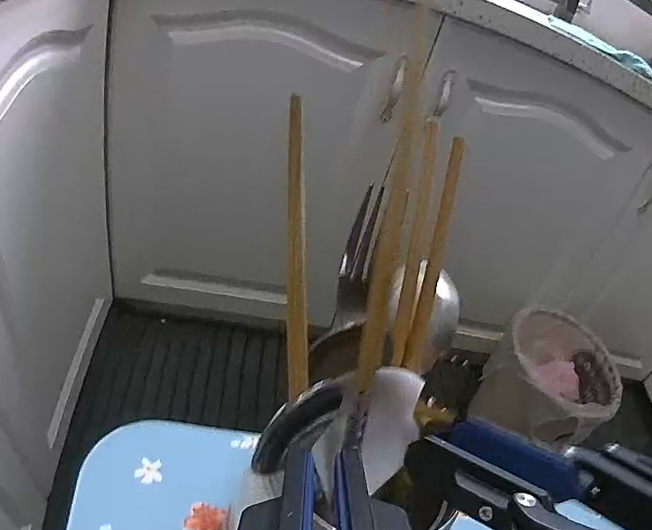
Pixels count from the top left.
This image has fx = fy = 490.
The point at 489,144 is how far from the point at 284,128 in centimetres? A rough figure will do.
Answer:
32 centimeters
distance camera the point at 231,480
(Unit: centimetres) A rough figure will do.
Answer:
28 centimeters
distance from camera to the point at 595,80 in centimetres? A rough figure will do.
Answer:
65 centimeters
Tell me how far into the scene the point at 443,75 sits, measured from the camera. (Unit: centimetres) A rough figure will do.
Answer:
67 centimeters
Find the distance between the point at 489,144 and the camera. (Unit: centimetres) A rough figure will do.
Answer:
74 centimeters
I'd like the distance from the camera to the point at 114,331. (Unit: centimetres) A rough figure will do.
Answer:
93 centimeters
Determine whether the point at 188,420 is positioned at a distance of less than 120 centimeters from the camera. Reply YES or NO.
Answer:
YES
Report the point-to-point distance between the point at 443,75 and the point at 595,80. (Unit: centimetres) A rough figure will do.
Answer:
25 centimeters
